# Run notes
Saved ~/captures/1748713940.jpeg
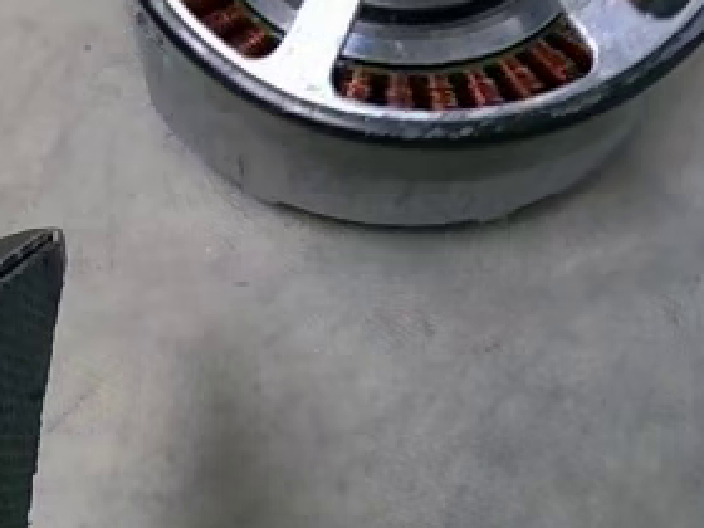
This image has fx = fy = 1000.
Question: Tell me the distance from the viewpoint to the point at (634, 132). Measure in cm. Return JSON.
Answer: {"value_cm": 15.5}

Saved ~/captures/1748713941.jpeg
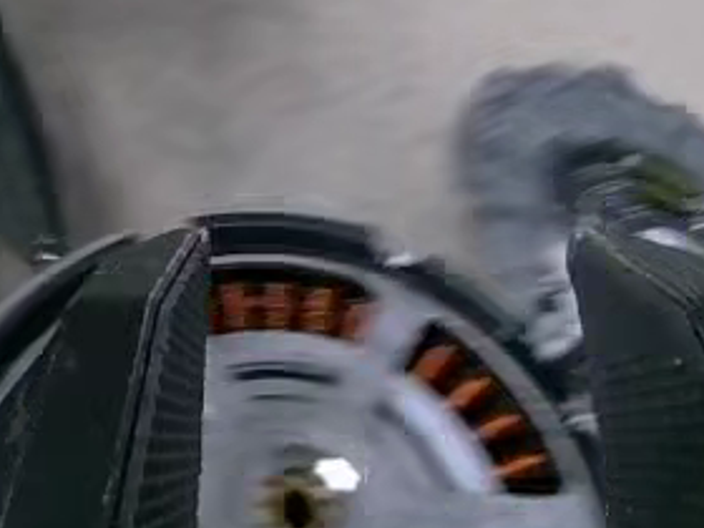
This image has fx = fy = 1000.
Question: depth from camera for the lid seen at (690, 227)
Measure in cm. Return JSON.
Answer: {"value_cm": 19.7}

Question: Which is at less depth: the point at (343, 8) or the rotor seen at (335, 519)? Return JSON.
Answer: {"value": "rotor seen at (335, 519)"}

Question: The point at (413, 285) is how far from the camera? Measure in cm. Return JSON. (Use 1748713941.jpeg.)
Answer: {"value_cm": 14.4}

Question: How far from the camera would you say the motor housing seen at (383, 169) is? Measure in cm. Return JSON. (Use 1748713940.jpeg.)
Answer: {"value_cm": 12.8}

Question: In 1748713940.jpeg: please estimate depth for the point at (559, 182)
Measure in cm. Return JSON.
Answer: {"value_cm": 14.3}

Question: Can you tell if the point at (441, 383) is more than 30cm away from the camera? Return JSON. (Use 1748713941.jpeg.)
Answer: {"value": false}

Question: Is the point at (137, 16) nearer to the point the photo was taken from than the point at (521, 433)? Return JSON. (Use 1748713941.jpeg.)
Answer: {"value": false}

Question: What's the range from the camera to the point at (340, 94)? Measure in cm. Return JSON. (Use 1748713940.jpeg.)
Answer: {"value_cm": 12.2}

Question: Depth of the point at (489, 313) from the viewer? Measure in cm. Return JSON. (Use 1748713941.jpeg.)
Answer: {"value_cm": 14.4}

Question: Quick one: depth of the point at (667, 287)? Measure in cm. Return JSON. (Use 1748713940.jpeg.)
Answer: {"value_cm": 14.5}

